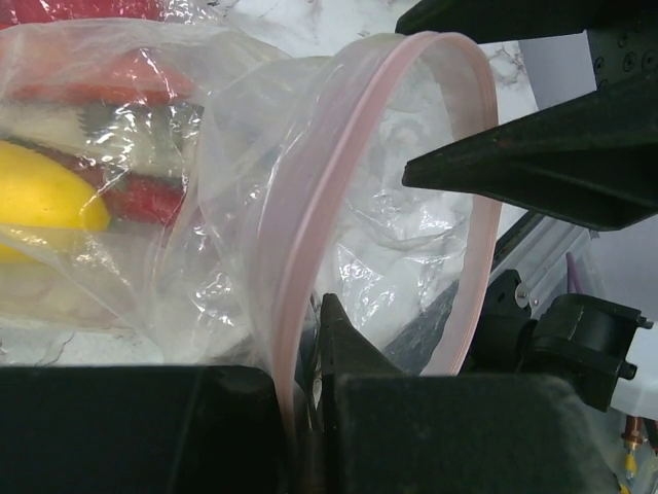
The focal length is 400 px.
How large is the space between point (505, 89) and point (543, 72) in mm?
79

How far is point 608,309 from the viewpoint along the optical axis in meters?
0.33

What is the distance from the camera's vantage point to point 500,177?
0.14 metres

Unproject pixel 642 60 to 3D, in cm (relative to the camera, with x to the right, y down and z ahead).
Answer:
(10.6, -6.5, 13.6)

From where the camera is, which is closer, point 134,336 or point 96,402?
point 96,402

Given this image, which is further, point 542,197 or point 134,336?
point 134,336

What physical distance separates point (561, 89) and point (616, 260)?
0.27 metres

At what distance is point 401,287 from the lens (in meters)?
0.38

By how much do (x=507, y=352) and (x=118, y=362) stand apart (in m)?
0.33

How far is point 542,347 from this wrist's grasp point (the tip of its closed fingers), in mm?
263

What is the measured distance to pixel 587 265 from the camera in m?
0.59

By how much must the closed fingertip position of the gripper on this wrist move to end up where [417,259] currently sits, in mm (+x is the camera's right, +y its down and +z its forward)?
(90, -11, 244)

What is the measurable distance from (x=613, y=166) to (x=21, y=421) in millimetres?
152

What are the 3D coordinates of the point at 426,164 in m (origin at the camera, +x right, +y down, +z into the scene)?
(0.033, -0.030, 0.140)

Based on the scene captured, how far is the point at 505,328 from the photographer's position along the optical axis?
0.39 m

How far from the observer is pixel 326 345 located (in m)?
0.09

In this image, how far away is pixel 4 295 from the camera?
0.21 meters

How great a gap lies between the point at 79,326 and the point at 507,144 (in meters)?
0.24

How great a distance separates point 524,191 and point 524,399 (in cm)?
12.9

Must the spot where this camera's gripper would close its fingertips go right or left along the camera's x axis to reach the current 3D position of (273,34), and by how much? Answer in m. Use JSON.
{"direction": "left", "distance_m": 0.039}

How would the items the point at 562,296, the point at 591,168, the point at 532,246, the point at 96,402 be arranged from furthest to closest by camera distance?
the point at 532,246 > the point at 562,296 > the point at 591,168 > the point at 96,402

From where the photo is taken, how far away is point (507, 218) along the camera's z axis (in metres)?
0.48

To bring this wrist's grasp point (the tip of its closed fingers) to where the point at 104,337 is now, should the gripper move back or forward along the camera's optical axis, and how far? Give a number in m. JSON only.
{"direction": "forward", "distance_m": 0.093}

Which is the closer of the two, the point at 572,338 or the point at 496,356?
the point at 572,338

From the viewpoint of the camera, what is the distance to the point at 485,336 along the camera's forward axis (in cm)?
40.2

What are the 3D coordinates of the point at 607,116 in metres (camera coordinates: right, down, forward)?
(0.071, -0.035, 0.102)

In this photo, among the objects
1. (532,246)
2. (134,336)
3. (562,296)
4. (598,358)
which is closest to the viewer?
(134,336)
